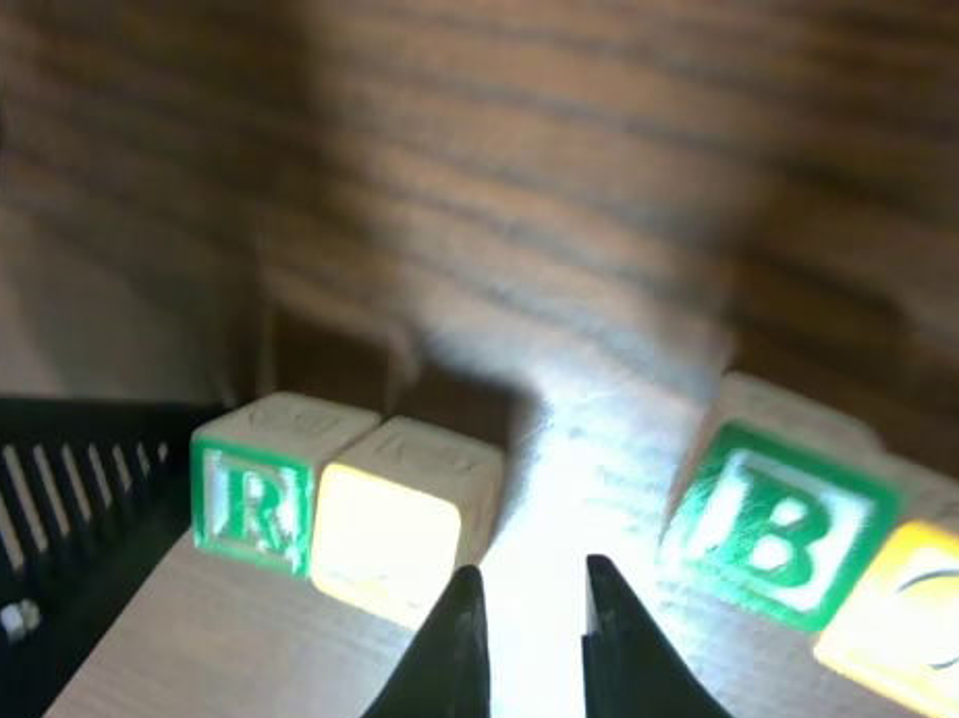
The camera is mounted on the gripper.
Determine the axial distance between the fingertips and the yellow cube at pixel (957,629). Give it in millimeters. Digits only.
8
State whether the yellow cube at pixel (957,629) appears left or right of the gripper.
right
